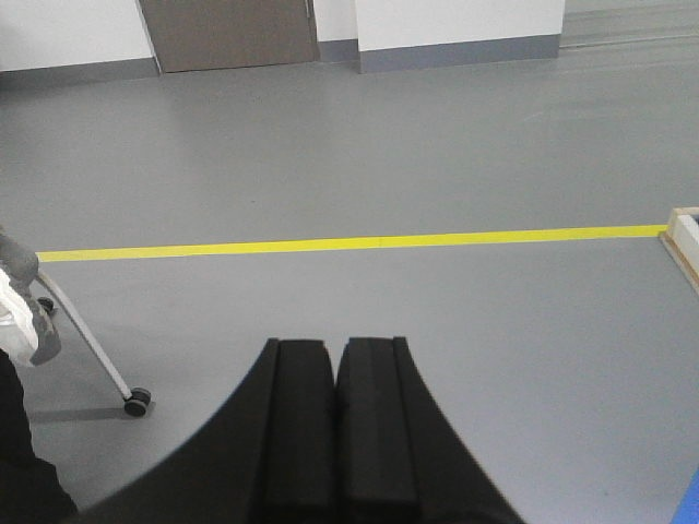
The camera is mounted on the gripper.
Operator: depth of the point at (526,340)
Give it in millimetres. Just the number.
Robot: 1264
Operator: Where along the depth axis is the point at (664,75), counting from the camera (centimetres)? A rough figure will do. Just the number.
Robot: 233
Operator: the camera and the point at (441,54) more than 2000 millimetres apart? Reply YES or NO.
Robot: YES
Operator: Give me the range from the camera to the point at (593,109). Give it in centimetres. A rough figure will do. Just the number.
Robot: 216
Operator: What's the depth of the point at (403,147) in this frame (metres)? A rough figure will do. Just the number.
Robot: 2.10
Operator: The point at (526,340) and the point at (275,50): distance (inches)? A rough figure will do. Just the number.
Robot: 91
